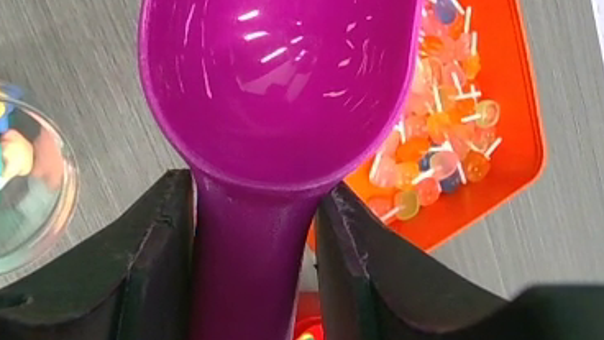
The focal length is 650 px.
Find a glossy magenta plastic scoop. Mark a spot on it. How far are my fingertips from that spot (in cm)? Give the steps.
Where the fingertips would meet: at (254, 189), depth ≈ 14.9 cm
Glossy magenta plastic scoop: at (281, 13), depth ≈ 14.7 cm
Ahead = object depth - fingertip depth = 14.7 - 14.9 = -0.2 cm
Right of the fingertips ≈ 0.6 cm
Down from the fingertips ≈ -4.0 cm
Distance = sqrt(ahead^2 + right^2 + down^2) = sqrt((-0.2)^2 + 0.6^2 + (-4.0)^2) = 4.0 cm
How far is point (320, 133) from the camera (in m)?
0.134
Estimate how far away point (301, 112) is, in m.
0.138
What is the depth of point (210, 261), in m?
0.130
